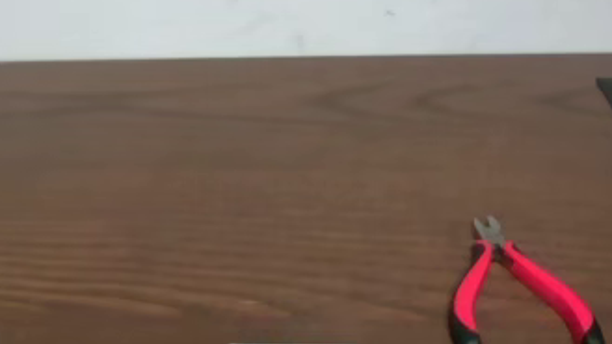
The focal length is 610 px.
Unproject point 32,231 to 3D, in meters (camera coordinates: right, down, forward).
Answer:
(-0.182, 0.040, 0.401)

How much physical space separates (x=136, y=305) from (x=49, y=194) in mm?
146

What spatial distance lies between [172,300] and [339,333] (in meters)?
0.097

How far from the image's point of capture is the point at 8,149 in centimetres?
49.4

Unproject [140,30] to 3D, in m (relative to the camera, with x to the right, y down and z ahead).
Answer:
(-0.172, -0.146, 0.621)

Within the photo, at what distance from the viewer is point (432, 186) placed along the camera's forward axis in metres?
0.420

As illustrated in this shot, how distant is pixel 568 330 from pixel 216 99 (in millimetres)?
354

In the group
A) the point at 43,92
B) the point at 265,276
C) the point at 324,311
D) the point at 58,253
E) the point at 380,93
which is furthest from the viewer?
the point at 43,92

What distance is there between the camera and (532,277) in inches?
12.98

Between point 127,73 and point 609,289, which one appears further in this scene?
point 127,73

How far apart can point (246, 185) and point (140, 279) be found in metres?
0.110

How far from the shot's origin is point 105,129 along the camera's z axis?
513 millimetres

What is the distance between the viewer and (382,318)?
321 millimetres

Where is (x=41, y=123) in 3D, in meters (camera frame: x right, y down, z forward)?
(-0.233, -0.043, 0.529)

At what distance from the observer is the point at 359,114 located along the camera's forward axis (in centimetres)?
51.2

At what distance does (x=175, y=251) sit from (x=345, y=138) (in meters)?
0.171

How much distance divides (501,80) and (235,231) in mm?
301

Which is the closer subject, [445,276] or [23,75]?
[445,276]

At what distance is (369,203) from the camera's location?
1.337ft

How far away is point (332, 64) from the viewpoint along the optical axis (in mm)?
599

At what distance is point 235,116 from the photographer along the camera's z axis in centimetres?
52.0

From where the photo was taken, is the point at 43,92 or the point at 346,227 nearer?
the point at 346,227

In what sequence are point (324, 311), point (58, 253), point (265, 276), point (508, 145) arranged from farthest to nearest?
point (508, 145) > point (58, 253) > point (265, 276) > point (324, 311)
